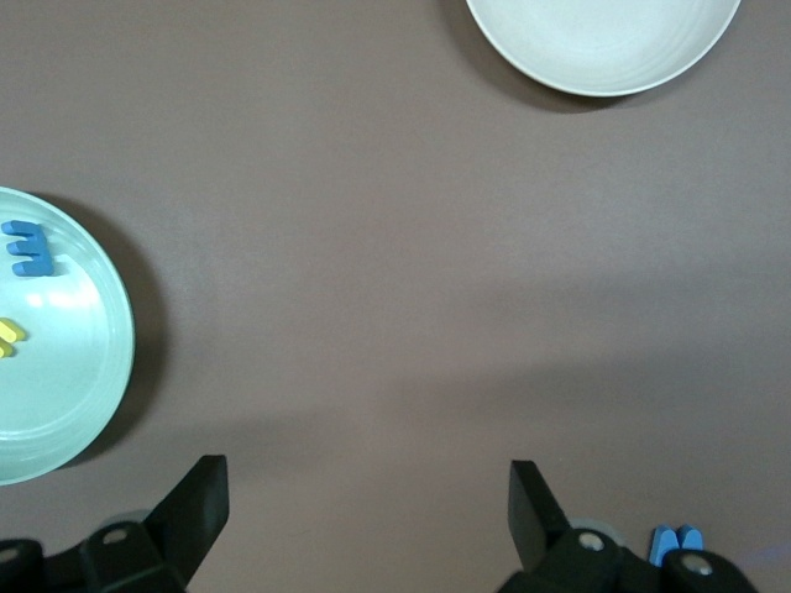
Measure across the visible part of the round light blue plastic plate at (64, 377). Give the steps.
Real span ≈ 16.2 cm
Opposite edges: (67, 216), (67, 461)
Apparent span = 461 - 216 = 245 px
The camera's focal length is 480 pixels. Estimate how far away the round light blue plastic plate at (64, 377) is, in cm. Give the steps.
Distance = focal length * real span / apparent span = 480 * 16.2 / 245 = 31.7 cm
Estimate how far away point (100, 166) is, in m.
0.335
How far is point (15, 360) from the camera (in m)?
0.332
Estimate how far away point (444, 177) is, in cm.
34.4
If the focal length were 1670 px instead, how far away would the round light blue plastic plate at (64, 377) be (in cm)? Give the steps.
Distance = focal length * real span / apparent span = 1670 * 16.2 / 245 = 110.4 cm
